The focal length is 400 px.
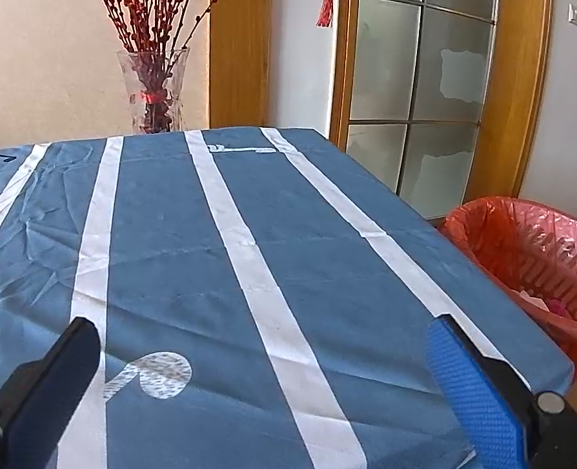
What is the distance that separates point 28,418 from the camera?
6.5 centimetres

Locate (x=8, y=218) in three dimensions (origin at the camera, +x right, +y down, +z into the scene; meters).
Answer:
(-0.303, -0.014, 0.353)

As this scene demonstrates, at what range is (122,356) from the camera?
0.742 ft

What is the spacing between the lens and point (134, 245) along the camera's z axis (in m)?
0.337

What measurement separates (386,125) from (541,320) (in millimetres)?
1376

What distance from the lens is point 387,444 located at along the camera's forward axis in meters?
0.190

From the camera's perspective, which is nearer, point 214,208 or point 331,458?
point 331,458

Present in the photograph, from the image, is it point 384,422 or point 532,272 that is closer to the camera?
point 384,422

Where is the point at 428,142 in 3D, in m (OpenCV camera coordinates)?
(0.631, -0.404, 1.672)

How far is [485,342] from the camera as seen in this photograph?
0.261m

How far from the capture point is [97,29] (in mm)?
804

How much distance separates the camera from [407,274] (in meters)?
0.330

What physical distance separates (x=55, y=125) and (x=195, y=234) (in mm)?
792

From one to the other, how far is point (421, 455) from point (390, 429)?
2.7 cm

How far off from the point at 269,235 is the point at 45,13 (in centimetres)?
86.6

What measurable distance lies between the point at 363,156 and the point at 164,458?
1534mm

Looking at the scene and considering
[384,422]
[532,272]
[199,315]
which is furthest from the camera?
[532,272]

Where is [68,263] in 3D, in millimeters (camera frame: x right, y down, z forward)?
(-187, 27, 301)

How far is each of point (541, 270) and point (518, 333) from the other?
32.2cm

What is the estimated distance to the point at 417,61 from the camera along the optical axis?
1452mm

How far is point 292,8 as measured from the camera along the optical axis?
93.4cm

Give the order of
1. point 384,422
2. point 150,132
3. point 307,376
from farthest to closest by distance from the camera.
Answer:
point 150,132 > point 307,376 > point 384,422

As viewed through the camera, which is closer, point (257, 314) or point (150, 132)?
point (257, 314)
